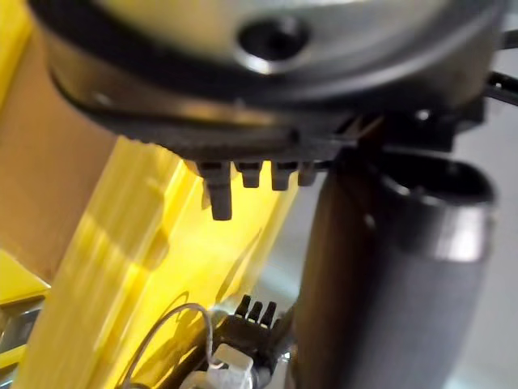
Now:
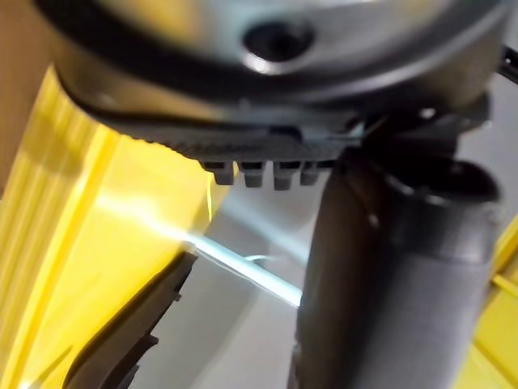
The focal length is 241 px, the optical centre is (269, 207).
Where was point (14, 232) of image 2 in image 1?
[78, 333]
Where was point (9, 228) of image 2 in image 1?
[74, 328]
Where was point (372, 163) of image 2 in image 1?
on the gripper
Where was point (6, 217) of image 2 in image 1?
[74, 317]
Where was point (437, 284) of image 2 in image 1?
moved
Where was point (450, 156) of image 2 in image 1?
on the gripper
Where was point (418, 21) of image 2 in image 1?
on the gripper
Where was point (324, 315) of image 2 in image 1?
on the gripper
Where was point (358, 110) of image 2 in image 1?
on the gripper
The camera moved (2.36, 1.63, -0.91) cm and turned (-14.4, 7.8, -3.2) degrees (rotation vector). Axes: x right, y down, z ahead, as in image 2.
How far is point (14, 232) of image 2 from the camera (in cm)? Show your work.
Same point in image 1: (78, 333)
Lens distortion: small
With the camera's turn undone = (78, 333) rotated by (14.4, -7.8, 3.2) degrees = (34, 262)
Parallax in y = 262 − 232 = 30 px
Pixels from centre = 262 − 207 = 55 px
Depth = (focal length × move down − pixels from centre × move ahead) / parallax = (241 × 1.63 − 55 × (-0.91)) / 30 = (392.83 − (-50.05)) / 30 = 442.88 / 30 = 14.8 cm
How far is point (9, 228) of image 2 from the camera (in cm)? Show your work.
Same point in image 1: (74, 328)
Lens distortion: small
With the camera's turn undone = (74, 328) rotated by (14.4, -7.8, 3.2) degrees = (29, 258)
Parallax in y = 258 − 228 = 30 px
Pixels from centre = 258 − 207 = 51 px
Depth = (focal length × move down − pixels from centre × move ahead) / parallax = (241 × 1.63 − 51 × (-0.91)) / 30 = (392.83 − (-46.41)) / 30 = 439.24 / 30 = 14.6 cm
